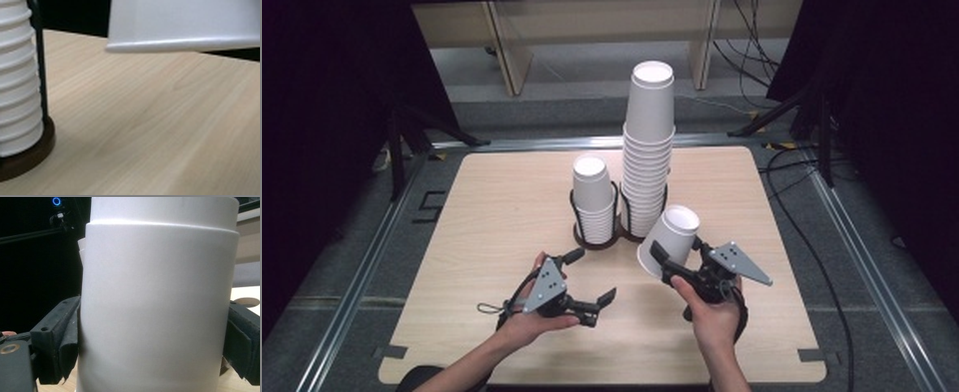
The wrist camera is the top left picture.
### Determine whether the spot at pixel (54,187) is positioned farther from the camera than the spot at pixel (60,128).
Nope.

### Depth-wise, which is further back, the spot at pixel (90,128) or the spot at pixel (2,121)?
I'd go with the spot at pixel (90,128).

### How far away does the spot at pixel (138,121) sit from the point where this was shot?
It's about 328 millimetres away.

### ok so the spot at pixel (103,88) and the spot at pixel (22,26), which one is further away from the camera in this shot
The spot at pixel (103,88) sits farther back.

